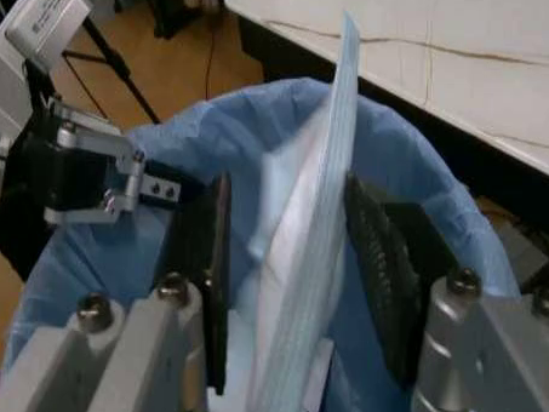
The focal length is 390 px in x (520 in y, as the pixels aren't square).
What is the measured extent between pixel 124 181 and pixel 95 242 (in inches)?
1.29

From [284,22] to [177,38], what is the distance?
191.2 centimetres

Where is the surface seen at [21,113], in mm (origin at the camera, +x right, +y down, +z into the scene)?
(-126, -34, 185)

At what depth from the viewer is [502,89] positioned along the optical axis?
0.28 meters

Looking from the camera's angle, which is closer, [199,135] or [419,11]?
[199,135]

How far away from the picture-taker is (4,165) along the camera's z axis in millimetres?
185

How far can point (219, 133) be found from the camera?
0.828 feet

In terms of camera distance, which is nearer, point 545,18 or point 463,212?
point 463,212

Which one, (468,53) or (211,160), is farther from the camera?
(468,53)

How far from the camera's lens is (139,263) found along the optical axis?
0.24 m

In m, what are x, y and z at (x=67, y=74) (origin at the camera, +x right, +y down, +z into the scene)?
(-1.112, -0.528, 2.016)

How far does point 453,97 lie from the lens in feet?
0.92

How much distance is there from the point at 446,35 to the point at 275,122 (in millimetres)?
171

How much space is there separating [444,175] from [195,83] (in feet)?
5.76

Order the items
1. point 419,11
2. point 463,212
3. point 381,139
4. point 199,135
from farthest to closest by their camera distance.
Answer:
1. point 419,11
2. point 199,135
3. point 381,139
4. point 463,212

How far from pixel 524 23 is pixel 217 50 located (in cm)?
181.6

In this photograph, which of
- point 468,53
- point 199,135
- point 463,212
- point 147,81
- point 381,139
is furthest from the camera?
point 147,81

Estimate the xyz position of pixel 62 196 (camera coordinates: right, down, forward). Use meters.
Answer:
(-0.107, -0.003, 0.190)

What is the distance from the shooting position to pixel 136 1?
97.91 inches

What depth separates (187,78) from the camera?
6.136 ft

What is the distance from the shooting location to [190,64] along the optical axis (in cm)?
193.8

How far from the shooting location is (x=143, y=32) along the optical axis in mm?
2242

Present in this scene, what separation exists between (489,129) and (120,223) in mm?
235
